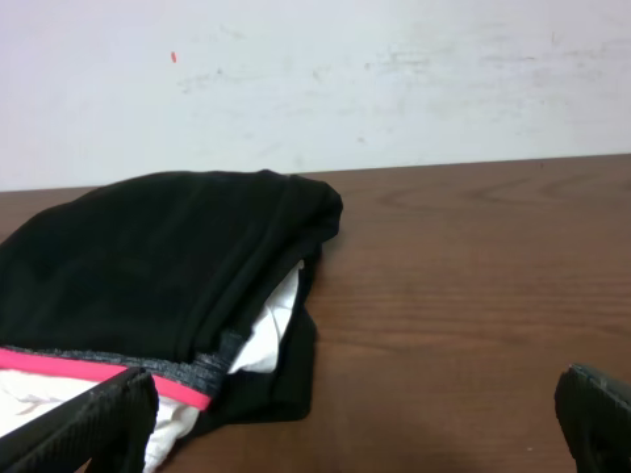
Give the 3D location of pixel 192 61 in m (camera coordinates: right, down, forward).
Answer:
(-0.152, -0.220, 0.551)

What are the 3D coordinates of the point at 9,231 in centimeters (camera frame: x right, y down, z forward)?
(-36.5, -0.6, 54.7)

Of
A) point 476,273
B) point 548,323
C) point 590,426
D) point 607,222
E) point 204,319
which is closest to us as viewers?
point 590,426

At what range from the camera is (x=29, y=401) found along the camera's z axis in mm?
262

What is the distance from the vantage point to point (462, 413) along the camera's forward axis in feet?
0.87

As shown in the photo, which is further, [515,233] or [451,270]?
[515,233]

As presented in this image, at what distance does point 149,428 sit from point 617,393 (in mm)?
96

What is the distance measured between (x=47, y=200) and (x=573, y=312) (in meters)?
0.66

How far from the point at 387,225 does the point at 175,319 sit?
0.29 meters

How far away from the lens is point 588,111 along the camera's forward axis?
54.8 cm

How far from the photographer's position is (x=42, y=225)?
12.56 inches

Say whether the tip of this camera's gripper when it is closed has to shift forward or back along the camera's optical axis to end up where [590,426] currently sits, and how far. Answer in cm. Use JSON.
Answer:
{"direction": "back", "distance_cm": 1.8}

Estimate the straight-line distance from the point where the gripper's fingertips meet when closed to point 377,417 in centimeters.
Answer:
19.6

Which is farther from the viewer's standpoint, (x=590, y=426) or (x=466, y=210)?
(x=466, y=210)

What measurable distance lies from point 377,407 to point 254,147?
0.42m

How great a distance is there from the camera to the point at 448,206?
19.43 inches

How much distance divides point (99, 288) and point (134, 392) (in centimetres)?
19.6

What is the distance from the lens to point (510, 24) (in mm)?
502

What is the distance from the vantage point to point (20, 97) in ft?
1.93

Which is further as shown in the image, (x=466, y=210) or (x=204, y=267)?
(x=466, y=210)

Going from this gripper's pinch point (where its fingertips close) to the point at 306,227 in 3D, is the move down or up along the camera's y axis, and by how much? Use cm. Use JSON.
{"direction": "up", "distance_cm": 4.1}

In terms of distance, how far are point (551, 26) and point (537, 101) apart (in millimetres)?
92

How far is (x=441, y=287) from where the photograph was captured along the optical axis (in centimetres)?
37.2

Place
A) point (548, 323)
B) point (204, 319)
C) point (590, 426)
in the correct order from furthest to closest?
point (548, 323) → point (204, 319) → point (590, 426)

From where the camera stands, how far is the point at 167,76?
0.56m

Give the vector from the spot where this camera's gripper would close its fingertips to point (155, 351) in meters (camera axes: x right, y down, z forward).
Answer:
(-0.091, 0.026, 0.136)

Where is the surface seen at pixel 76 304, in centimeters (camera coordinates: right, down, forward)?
(-13.5, 3.9, 25.6)
